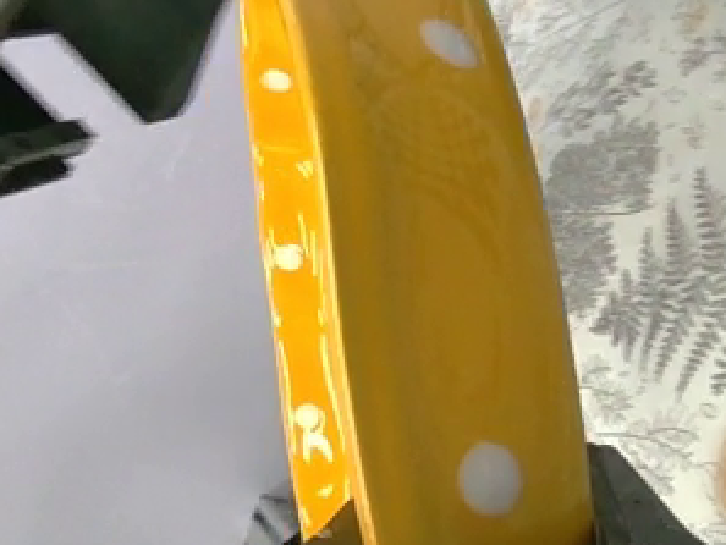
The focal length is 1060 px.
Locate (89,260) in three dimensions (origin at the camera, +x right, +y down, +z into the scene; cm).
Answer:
(-20.0, -0.8, 82.5)

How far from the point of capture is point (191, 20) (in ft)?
1.19

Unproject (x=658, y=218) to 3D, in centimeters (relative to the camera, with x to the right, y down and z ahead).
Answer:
(12.8, -2.3, 44.7)

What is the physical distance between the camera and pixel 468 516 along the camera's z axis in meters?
0.10

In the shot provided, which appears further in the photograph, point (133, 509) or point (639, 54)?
point (133, 509)

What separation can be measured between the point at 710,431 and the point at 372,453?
0.983 feet

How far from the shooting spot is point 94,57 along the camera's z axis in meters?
0.38

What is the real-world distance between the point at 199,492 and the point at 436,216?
30.89 inches

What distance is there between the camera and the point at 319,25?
0.11m

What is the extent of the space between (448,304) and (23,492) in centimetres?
77.8

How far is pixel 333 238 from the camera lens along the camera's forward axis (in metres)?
0.10

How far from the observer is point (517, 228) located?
0.11m

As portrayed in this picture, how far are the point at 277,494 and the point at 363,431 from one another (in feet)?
2.61

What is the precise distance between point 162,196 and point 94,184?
4.9 centimetres

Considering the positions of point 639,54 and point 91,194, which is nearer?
point 639,54

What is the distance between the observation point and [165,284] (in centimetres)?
84.2

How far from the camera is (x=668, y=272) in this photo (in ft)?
1.41

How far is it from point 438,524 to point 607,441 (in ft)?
1.14

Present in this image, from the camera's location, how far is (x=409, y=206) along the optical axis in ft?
0.35

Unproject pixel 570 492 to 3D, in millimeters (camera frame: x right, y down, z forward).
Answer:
(22, 23, 107)
